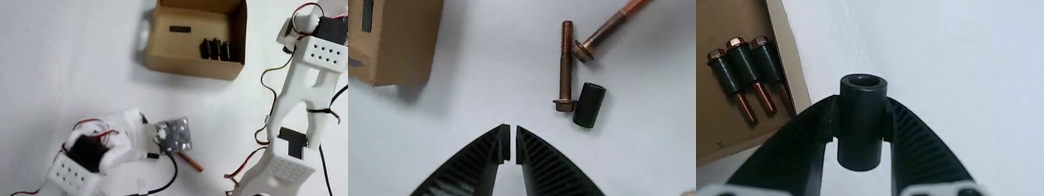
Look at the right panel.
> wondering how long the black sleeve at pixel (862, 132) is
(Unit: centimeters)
Probably 4.4 centimeters.
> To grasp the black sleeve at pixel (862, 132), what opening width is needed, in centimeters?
Approximately 2.1 centimeters.
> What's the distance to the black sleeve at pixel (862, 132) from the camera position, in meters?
The depth is 0.128 meters.
